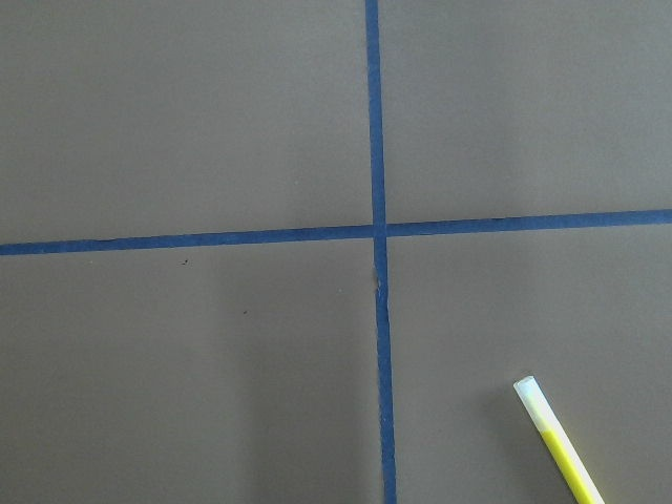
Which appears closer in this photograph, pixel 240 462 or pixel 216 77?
pixel 240 462

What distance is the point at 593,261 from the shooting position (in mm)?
354

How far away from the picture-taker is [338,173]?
38.5 centimetres

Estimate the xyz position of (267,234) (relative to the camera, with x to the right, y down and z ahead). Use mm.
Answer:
(-56, -13, 389)

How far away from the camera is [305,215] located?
0.386 meters

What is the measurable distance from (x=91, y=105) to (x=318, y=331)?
0.276 m

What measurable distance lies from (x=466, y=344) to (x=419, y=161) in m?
0.144

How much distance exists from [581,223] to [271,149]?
24.3cm

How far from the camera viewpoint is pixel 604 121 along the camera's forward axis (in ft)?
1.183

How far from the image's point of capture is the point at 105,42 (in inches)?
16.57

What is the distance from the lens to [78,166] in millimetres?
416

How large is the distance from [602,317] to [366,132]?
0.222 metres

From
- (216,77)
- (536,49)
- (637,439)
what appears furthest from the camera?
(216,77)

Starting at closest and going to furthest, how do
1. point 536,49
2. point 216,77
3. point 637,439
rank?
point 637,439 → point 536,49 → point 216,77

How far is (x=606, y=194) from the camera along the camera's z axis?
14.03 inches

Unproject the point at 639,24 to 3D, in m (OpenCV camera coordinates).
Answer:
(0.227, -0.169, 0.362)

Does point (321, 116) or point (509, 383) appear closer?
point (509, 383)

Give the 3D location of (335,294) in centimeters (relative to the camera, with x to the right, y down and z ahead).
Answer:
(-0.1, 3.4, 37.8)

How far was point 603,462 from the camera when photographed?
34.3cm

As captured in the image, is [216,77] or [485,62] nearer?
[485,62]

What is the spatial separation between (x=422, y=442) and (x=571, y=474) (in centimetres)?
10.3

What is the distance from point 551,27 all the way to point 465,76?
74 mm

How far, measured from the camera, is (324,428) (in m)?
0.371
